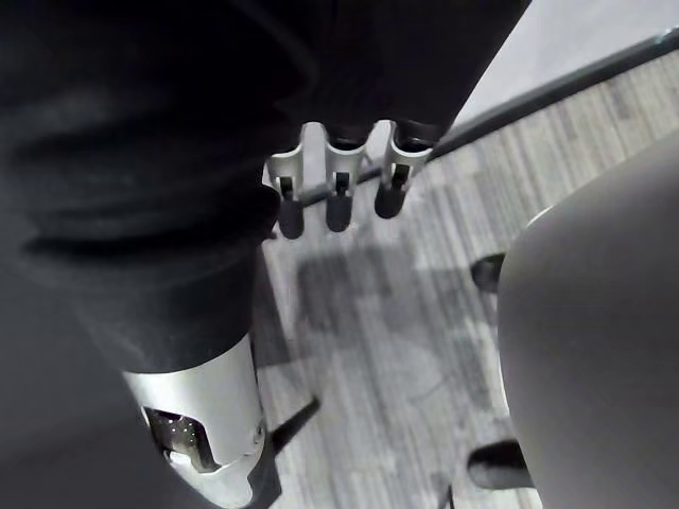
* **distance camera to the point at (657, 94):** 47.6 cm
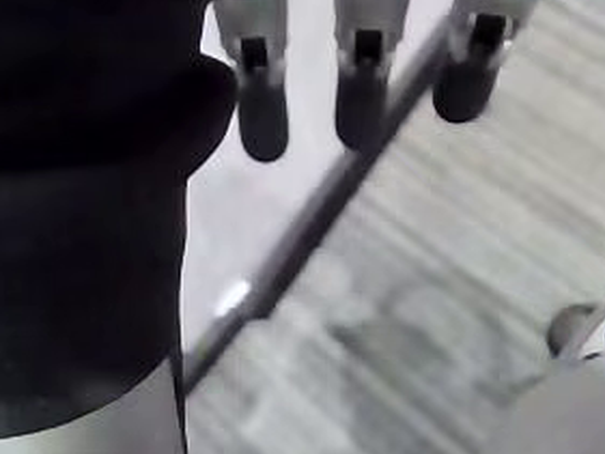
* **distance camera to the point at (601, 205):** 56.2 cm
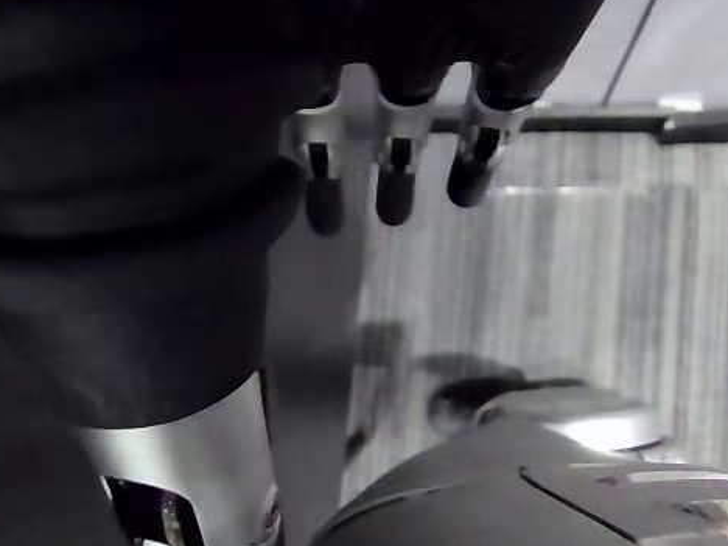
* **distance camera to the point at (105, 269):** 5.6 cm
